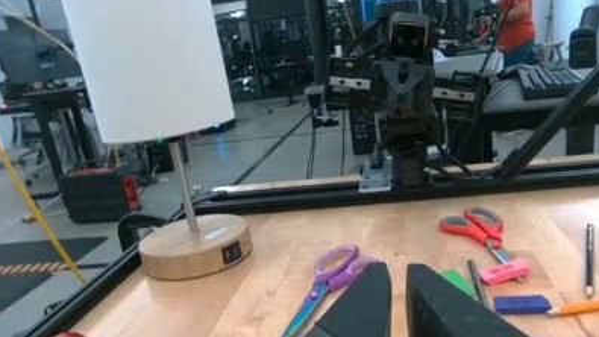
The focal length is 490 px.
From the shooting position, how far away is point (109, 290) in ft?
1.940

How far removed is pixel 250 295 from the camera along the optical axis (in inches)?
20.73

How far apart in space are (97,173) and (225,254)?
11.155ft

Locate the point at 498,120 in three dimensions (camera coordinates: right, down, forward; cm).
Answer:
(44.9, -10.8, 107.7)

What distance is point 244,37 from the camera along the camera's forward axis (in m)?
4.931

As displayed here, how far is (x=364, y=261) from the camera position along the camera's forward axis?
55.0 cm

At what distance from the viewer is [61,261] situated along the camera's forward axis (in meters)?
3.199

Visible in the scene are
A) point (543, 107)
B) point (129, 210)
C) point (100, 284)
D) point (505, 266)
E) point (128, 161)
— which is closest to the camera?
point (505, 266)

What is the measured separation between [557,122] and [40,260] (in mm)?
3320

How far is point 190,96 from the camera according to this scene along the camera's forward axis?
568 mm

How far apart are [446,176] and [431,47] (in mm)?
246

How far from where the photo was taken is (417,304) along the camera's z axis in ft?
0.284

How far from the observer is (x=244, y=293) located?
53.2cm

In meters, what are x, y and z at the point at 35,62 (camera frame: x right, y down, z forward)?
(-2.004, -0.796, 4.051)

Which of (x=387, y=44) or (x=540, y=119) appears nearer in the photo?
(x=387, y=44)

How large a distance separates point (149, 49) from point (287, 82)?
448.9 cm

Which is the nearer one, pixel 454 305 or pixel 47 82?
pixel 454 305

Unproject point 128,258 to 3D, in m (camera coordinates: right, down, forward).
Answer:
(-0.215, 0.116, 0.642)

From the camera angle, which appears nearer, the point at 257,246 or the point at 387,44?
the point at 387,44

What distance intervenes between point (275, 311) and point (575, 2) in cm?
482.4

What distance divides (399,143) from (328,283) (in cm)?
31.1

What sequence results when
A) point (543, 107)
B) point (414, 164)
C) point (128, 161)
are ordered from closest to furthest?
1. point (414, 164)
2. point (543, 107)
3. point (128, 161)

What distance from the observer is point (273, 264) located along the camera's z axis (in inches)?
23.30
